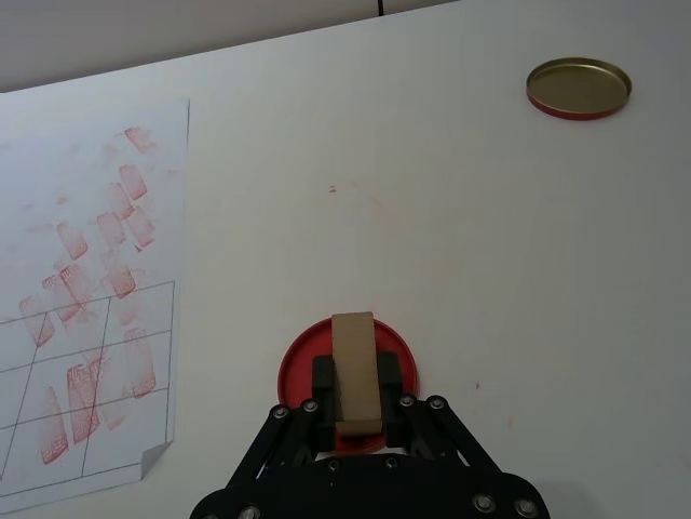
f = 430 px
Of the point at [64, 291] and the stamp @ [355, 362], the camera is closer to the stamp @ [355, 362].
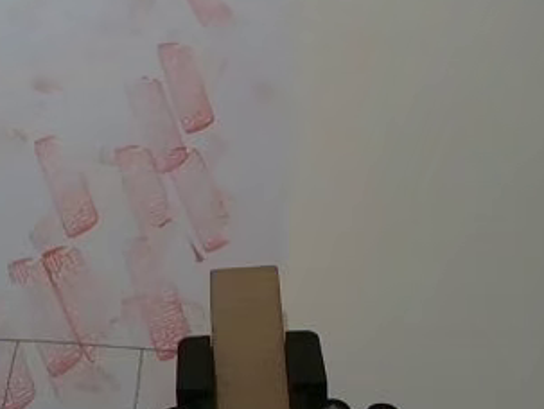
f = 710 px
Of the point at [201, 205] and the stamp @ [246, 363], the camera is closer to the stamp @ [246, 363].
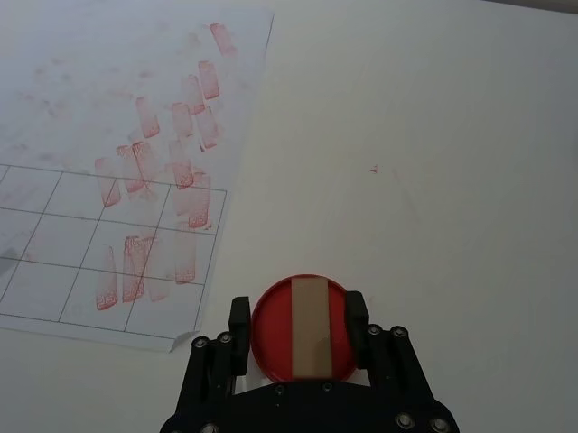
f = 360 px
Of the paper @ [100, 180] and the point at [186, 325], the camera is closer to the point at [186, 325].
